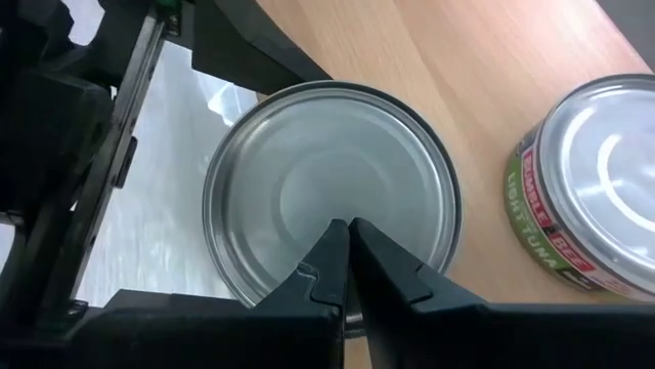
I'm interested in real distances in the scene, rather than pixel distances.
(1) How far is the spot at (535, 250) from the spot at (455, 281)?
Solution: That's roughly 3.2 cm.
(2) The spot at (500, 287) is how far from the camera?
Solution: I'd estimate 12.7 cm.
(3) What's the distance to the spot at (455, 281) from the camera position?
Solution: About 12.9 cm.
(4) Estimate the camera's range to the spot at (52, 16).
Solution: The spot at (52, 16) sits about 8.6 cm away.
